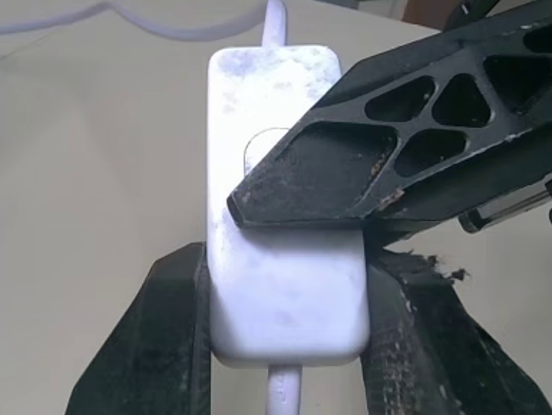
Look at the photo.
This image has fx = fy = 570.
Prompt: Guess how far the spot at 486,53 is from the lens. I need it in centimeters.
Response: Around 8.5cm.

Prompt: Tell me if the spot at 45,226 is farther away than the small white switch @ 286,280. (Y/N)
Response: Y

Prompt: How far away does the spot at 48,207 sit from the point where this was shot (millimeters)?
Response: Roughly 255mm.

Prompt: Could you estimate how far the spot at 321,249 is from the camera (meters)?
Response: Maybe 0.091m.

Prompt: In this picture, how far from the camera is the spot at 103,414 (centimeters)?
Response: Roughly 6.1cm from the viewpoint.

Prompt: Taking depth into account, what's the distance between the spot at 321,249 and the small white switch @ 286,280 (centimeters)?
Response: It's about 0.8cm.

